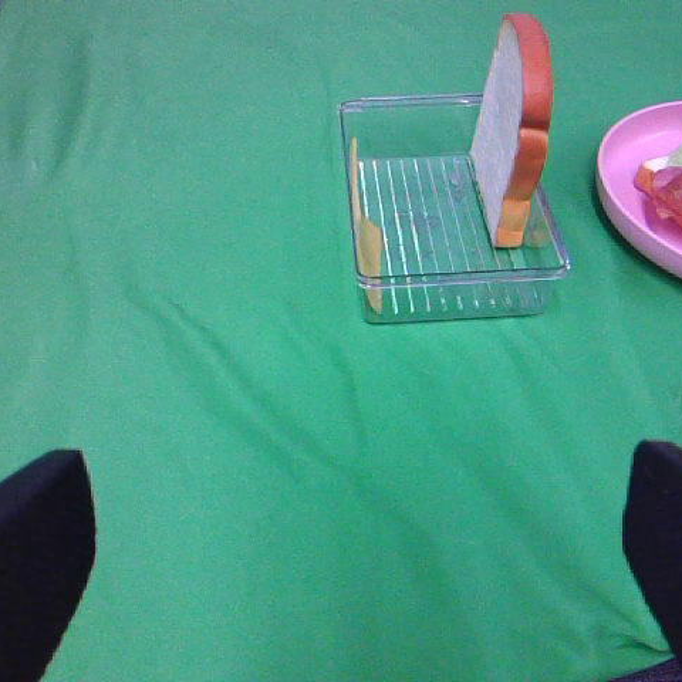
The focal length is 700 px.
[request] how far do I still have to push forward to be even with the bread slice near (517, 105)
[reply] around 347 millimeters
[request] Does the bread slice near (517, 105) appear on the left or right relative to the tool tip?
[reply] right
